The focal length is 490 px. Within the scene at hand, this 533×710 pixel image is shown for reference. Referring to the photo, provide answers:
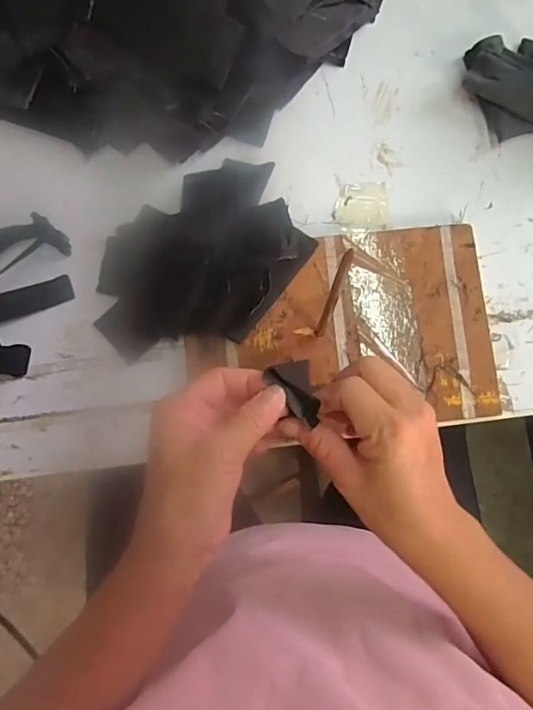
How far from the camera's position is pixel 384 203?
46.4 cm

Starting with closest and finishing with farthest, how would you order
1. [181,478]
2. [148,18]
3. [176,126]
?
1. [181,478]
2. [148,18]
3. [176,126]

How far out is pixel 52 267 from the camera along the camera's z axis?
461 mm

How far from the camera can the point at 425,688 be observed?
10.14 inches

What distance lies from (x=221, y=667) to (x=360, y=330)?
10.77 inches

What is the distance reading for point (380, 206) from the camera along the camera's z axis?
0.464 m

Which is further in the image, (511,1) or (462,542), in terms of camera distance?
(511,1)

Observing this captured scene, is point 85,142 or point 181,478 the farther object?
point 85,142

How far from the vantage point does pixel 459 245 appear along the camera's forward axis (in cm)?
44.6

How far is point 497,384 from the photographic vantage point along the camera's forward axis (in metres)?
0.438

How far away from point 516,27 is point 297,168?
0.271m

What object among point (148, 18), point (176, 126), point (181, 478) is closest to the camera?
point (181, 478)

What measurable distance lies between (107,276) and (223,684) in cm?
34.0

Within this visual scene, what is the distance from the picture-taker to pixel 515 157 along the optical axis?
46.4cm

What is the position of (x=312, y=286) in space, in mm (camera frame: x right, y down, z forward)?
(42, -64, 447)

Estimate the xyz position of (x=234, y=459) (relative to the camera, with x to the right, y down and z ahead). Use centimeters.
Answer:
(-1.7, 5.5, 27.2)

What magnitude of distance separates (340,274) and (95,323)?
0.762ft

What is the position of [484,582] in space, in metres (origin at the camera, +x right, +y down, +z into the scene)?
(0.122, 0.126, 0.284)

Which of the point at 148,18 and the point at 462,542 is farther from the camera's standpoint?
the point at 148,18

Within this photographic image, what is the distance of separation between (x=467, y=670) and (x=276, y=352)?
259 millimetres

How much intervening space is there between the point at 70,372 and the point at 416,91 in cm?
43.3

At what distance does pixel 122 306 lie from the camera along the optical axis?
46.3 centimetres

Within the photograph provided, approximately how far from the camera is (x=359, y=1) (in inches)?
18.35
